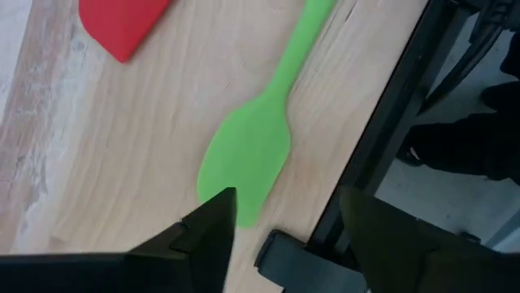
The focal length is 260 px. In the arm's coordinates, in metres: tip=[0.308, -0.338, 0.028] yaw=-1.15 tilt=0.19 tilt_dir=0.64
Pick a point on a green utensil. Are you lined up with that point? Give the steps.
Green utensil: at (249, 146)
Spot straight below the gripper: (284, 182)
Offset right in the picture ≈ -0.016 m
Offset up in the picture ≈ 0.017 m
Picture right, in the arm's axes = (cos(yaw), sin(yaw)) = (cos(-1.15), sin(-1.15)) = (0.408, -0.913)
Picture up, in the arm's axes = (-sin(yaw), cos(yaw)) = (0.913, 0.408)
Move = offset right * picture right + offset up * picture up = -0.016 * (0.408, -0.913) + 0.017 * (0.913, 0.408) = (0.009, 0.022) m
New position = tip + move = (0.308, -0.338) + (0.009, 0.022) = (0.317, -0.316) m
Distance to move = sqrt(0.009^2 + 0.022^2) = 0.024 m
Lined up (within 0.02 m)? 0.024 >= 0.02, so no
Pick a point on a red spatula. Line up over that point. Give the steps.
Red spatula: at (118, 20)
Spot straight below the gripper: (284, 182)
Offset right in the picture ≈ -0.079 m
Offset up in the picture ≈ 0.077 m
Picture right, in the arm's axes = (cos(yaw), sin(yaw)) = (cos(-1.15), sin(-1.15)) = (0.408, -0.913)
Picture up, in the arm's axes = (-sin(yaw), cos(yaw)) = (0.913, 0.408)
Move = offset right * picture right + offset up * picture up = -0.079 * (0.408, -0.913) + 0.077 * (0.913, 0.408) = (0.038, 0.104) m
New position = tip + move = (0.308, -0.338) + (0.038, 0.104) = (0.346, -0.234) m
Distance to move = sqrt(0.038^2 + 0.104^2) = 0.111 m
Lined up before moving (within 0.02 m)? 0.111 >= 0.02, so no
